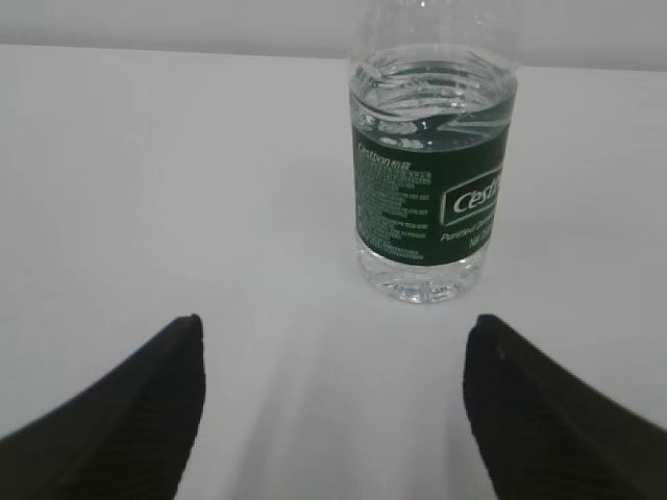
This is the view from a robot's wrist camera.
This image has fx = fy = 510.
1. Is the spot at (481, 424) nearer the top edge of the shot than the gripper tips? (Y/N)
N
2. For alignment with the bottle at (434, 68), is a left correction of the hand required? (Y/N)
N
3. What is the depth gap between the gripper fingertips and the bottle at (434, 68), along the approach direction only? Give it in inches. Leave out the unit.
2.7
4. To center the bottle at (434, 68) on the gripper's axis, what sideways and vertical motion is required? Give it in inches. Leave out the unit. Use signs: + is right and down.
[1.3, -2.1]
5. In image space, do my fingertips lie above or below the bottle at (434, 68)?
below
